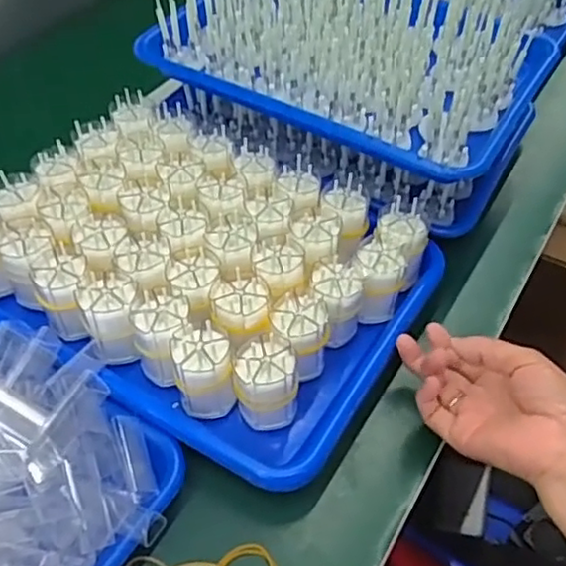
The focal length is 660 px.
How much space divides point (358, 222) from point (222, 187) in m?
0.109

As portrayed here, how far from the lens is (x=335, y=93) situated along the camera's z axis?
0.552 metres

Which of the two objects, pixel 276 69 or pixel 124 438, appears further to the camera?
pixel 276 69

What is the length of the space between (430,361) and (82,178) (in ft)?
0.986

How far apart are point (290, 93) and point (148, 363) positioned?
261 millimetres

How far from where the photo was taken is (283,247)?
47.1 centimetres

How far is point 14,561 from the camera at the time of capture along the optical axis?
0.363m

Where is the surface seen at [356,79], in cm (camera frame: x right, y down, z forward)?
(6.2, -16.8, 54.9)

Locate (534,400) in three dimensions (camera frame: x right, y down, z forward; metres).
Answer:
(0.152, 0.071, 0.384)

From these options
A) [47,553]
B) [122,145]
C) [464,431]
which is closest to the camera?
[47,553]

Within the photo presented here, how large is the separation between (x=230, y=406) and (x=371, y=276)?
0.135 metres

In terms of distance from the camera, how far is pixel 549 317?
3.249 feet

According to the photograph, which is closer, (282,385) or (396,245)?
(282,385)

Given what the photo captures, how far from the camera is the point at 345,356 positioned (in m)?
0.480

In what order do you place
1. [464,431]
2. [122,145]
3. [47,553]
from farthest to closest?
[122,145], [464,431], [47,553]

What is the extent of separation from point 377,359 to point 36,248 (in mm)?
250

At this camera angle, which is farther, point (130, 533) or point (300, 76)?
point (300, 76)

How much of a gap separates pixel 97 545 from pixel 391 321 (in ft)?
0.806

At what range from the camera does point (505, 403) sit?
41.1cm

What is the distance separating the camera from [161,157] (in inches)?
21.39

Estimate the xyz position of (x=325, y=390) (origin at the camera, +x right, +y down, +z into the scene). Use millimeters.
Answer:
(31, 76, 461)

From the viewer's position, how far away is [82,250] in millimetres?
474

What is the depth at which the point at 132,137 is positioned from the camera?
21.80 inches
